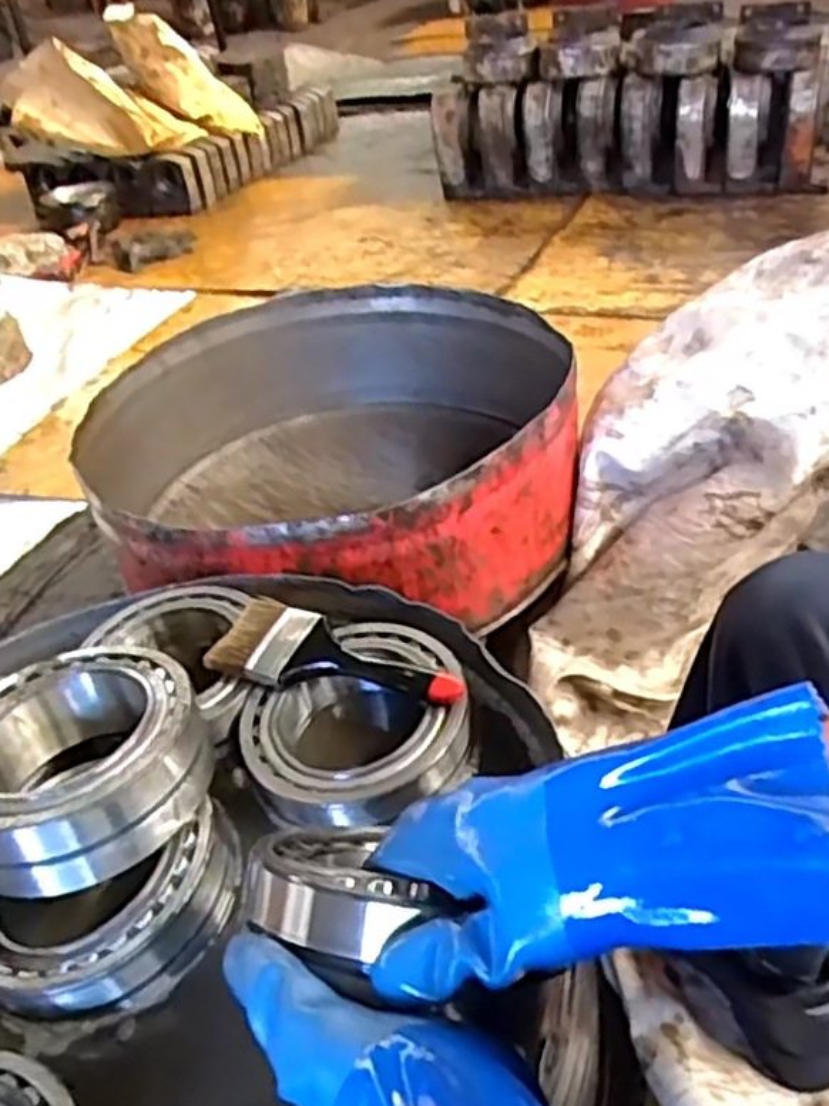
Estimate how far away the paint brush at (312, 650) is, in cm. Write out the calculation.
Opposite edges: (225, 633), (465, 693)
Real span parallel to the image plane ~ 18.7 cm
Span in the image = sqrt((465 - 225)**2 + (693 - 633)**2) = 247 px
Focal length ~ 920 px
Distance = focal length * real span / span in the image = 920 * 18.7 / 247 = 69.7 cm
